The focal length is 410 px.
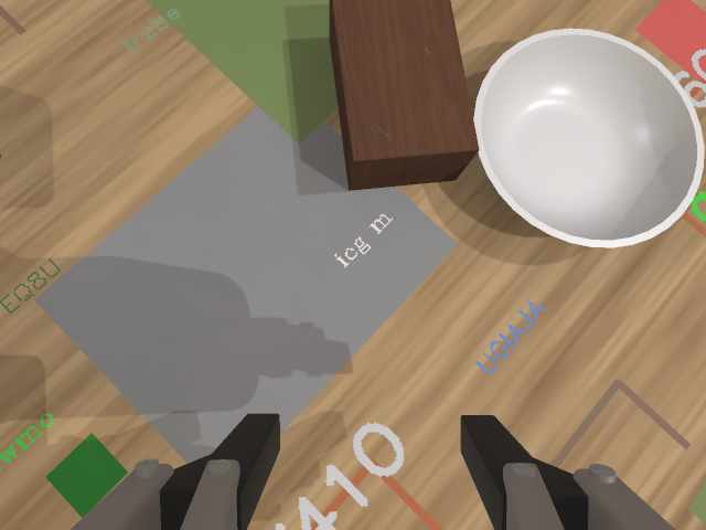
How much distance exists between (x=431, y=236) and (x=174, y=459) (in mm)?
136

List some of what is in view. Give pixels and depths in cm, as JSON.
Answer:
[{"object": "block", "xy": [400, 92], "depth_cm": 15.7}, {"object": "bowl", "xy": [589, 138], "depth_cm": 18.8}]

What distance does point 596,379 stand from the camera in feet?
0.563

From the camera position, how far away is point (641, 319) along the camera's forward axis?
0.583 ft

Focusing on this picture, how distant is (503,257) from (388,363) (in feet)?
0.223

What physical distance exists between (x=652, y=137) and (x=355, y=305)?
150 mm

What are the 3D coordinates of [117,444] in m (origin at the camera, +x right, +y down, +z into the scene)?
(-0.089, 0.068, 0.156)

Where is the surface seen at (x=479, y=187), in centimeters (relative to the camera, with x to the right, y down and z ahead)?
(5.7, -3.5, 18.5)

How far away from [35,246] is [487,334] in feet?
0.622

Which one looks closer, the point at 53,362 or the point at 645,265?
the point at 53,362

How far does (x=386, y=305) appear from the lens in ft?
0.565

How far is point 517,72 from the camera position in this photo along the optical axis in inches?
7.04

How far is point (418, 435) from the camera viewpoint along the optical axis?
6.43 inches

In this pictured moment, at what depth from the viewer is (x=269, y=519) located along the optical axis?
0.154 meters

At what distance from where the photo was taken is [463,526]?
15.8cm

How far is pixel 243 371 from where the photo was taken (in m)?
0.164

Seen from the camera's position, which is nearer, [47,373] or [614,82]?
[47,373]
